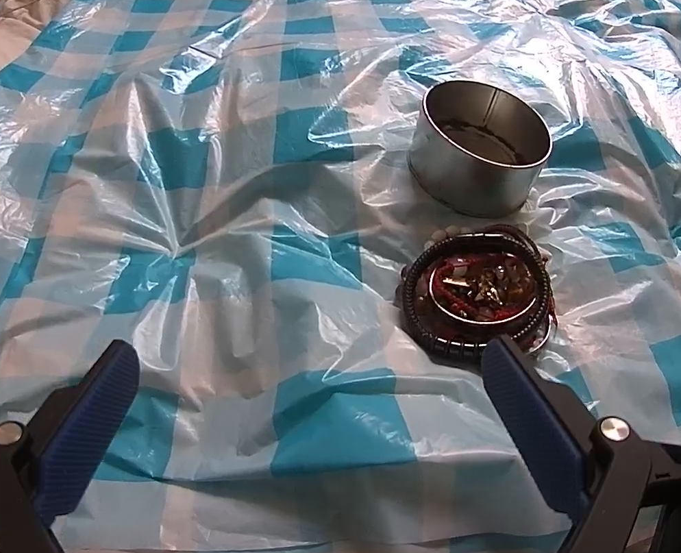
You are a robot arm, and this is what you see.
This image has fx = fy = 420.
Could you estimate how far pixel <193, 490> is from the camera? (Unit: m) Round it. 0.16
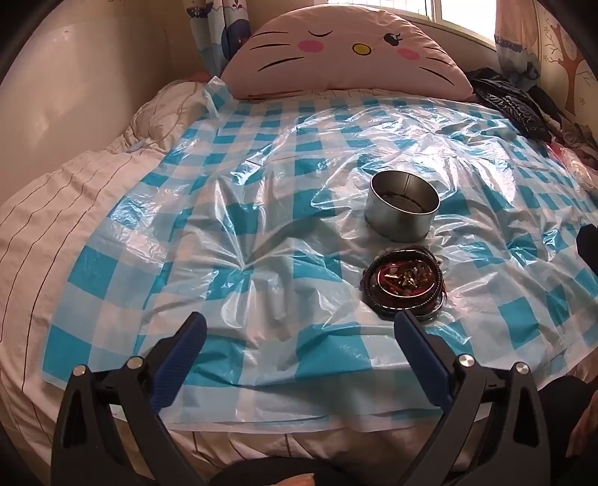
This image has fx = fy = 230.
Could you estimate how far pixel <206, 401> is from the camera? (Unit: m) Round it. 0.15
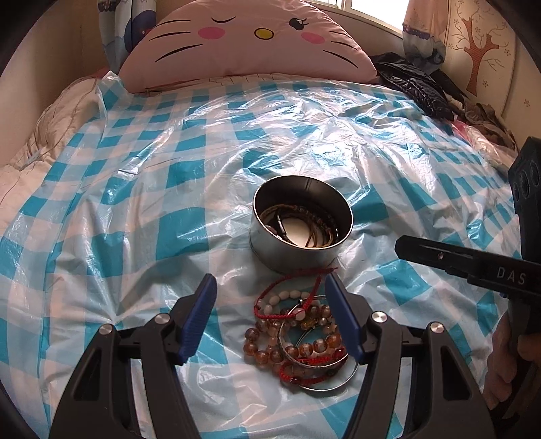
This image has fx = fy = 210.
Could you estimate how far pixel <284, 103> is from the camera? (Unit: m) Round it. 0.48
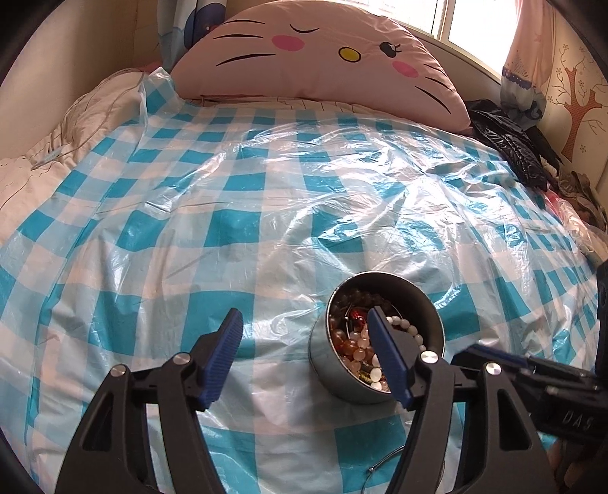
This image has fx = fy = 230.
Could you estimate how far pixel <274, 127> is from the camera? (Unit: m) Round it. 0.50
